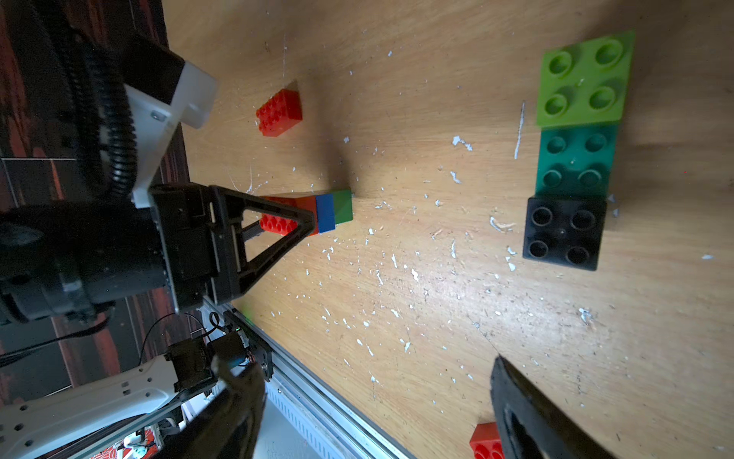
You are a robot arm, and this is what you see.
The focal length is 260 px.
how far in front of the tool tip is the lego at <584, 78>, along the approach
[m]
0.064 metres
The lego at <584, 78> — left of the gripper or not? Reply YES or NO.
NO
